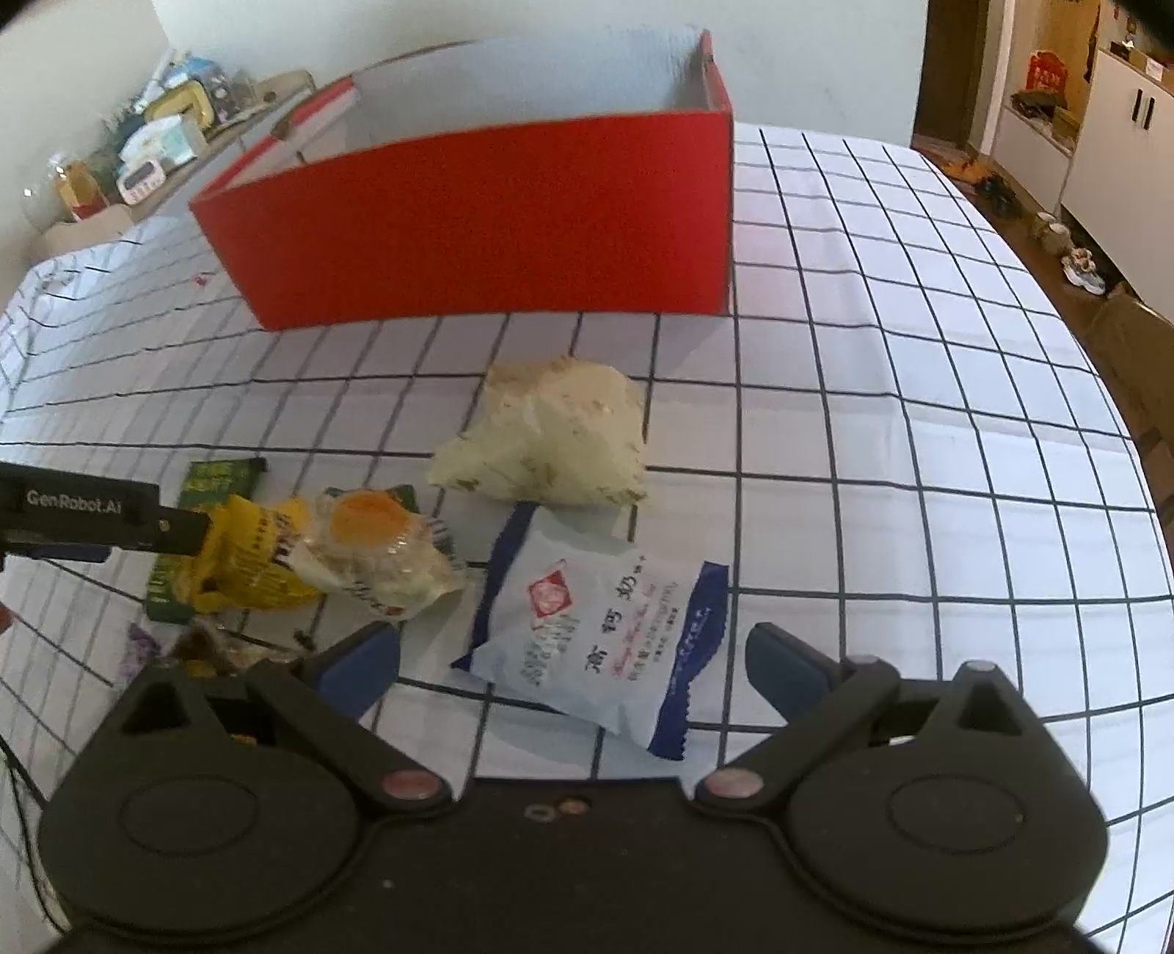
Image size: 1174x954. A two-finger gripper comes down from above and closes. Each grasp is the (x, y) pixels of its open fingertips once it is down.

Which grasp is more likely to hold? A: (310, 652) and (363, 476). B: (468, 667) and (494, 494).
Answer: A

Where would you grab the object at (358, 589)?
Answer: [[371, 654], [411, 492]]

